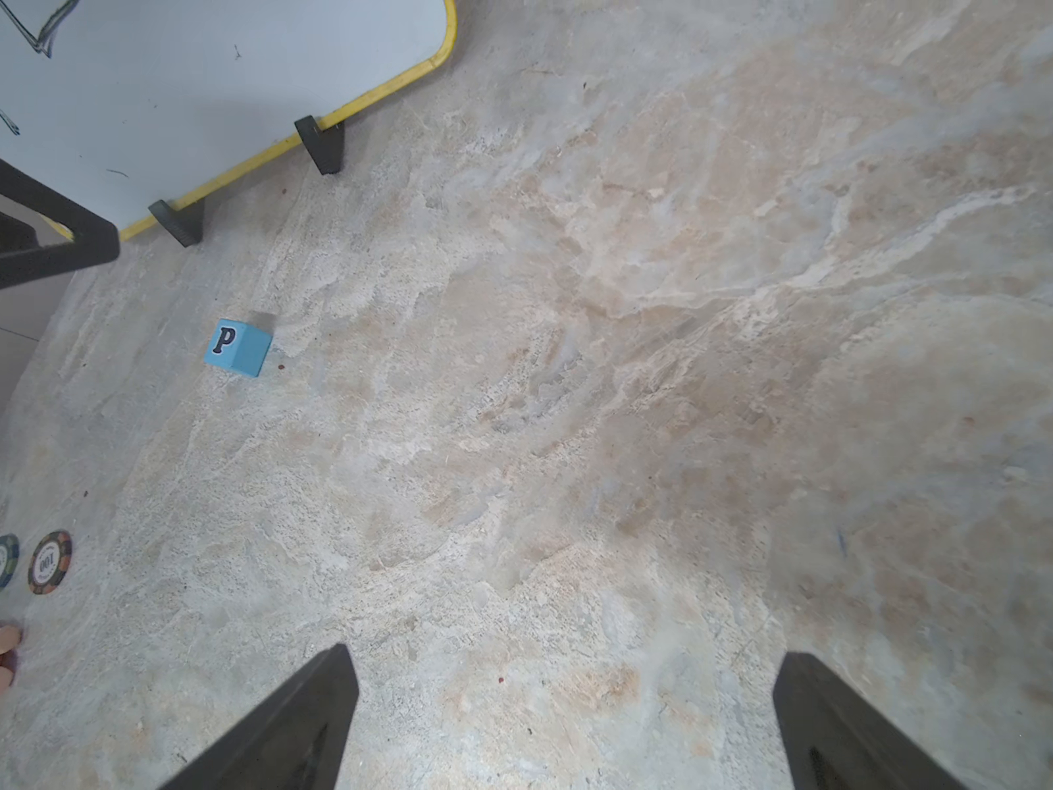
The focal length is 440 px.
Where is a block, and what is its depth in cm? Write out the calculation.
Location: (241, 343)
Edge pixels: (230, 369), (247, 324)
Apparent size = √((247 − 230)² + (369 − 324)²) = 48 px
Real size ≈ 3.0 cm
Depth = focal length × real size ÷ apparent size = 440 × 3.0 ÷ 48 = 27.5 cm
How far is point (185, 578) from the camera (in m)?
0.28
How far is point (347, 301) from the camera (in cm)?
29.0
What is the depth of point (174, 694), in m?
0.26
